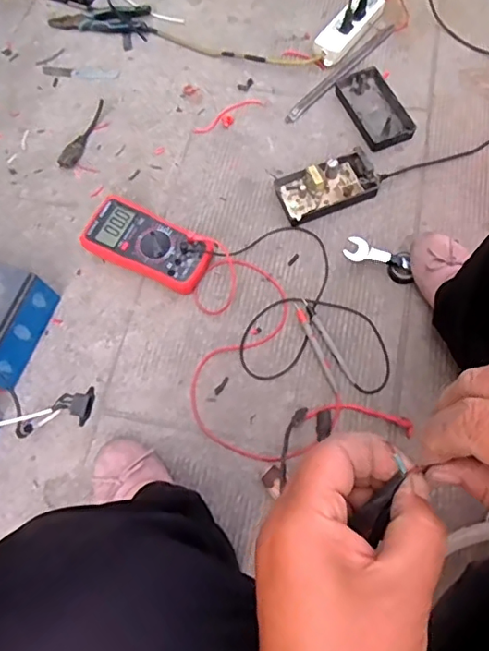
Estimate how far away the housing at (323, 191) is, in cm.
83.4
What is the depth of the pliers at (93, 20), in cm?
101.5
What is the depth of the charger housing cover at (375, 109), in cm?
90.2
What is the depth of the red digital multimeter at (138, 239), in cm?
80.5
